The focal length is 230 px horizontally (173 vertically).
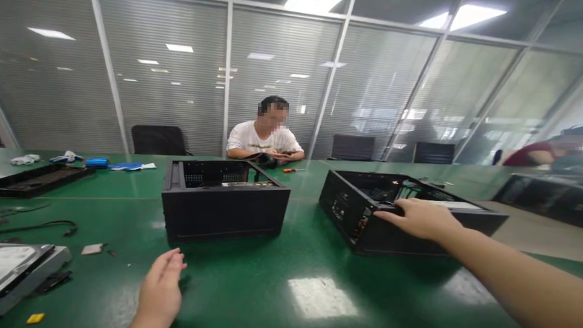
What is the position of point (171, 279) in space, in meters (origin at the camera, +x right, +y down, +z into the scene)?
(-0.159, 0.203, 0.246)

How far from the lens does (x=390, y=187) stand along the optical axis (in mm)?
872

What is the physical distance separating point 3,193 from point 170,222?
68.5 centimetres

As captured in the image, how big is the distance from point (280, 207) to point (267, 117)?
3.597 ft

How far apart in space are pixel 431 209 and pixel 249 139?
4.585ft

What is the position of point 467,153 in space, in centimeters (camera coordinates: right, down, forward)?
(370.1, -21.1, 588.4)

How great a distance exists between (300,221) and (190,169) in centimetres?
44.7

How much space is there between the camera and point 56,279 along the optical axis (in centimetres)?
27.3

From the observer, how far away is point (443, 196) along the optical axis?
714 millimetres

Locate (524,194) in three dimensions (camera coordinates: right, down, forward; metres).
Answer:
(1.003, 0.200, 1.191)

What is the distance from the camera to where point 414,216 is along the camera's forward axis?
431 mm

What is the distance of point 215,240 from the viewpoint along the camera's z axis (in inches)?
18.73

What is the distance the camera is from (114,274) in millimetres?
319

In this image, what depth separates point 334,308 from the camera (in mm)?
338

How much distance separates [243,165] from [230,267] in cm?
51.6

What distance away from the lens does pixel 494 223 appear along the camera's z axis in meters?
0.534

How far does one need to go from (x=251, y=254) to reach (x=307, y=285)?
144 millimetres

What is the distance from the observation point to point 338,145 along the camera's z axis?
2.596 metres
